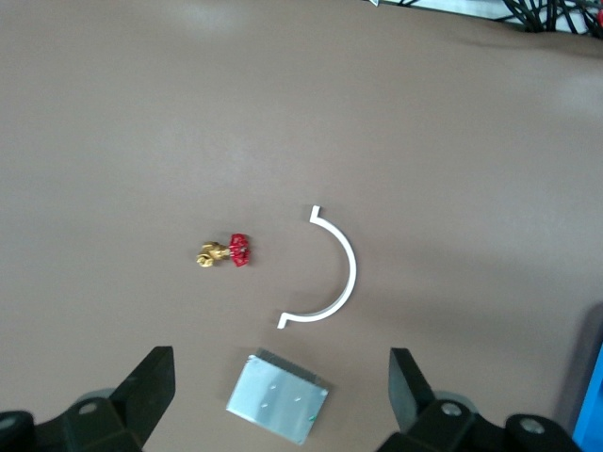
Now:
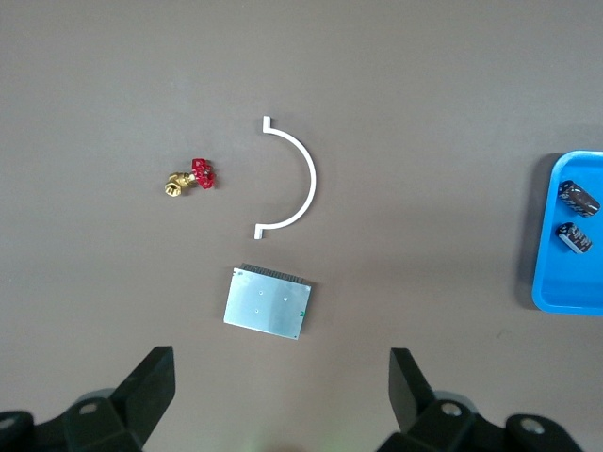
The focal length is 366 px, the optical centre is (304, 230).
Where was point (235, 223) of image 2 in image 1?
[260, 305]
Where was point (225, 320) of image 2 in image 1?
[228, 407]
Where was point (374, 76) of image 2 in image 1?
[434, 186]
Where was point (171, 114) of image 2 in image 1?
[219, 182]
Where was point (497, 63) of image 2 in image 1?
[564, 198]
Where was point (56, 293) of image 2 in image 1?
[58, 337]
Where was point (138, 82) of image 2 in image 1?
[193, 144]
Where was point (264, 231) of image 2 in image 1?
[289, 321]
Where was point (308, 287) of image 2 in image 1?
[324, 391]
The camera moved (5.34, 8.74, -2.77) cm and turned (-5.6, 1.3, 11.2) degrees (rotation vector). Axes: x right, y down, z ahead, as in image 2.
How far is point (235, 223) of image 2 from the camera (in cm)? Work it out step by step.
Match in image 1: (260, 305)
Lens distortion: small
With the camera's turn undone = (260, 305) rotated by (5.6, -1.3, -11.2) degrees = (264, 276)
Parallax in y = 276 - 223 = 53 px
Pixels from centre = 276 - 230 = 46 px
Depth = (focal length · move down - pixels from centre · move ahead) / parallax = (366 · 8.74 - 46 · (-2.77)) / 53 = (3198.84 - (-127.42)) / 53 = 3326.26 / 53 = 62.8 cm
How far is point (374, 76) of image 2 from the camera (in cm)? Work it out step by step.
Match in image 1: (434, 186)
Lens distortion: small
With the camera's turn undone = (434, 186) rotated by (5.6, -1.3, -11.2) degrees = (413, 126)
Parallax in y = 126 - 76 = 50 px
Pixels from centre = 126 - 230 = -104 px
Depth = (focal length · move down - pixels from centre · move ahead) / parallax = (366 · 8.74 - (-104) · (-2.77)) / 50 = (3198.84 - 288.08) / 50 = 2910.76 / 50 = 58.2 cm
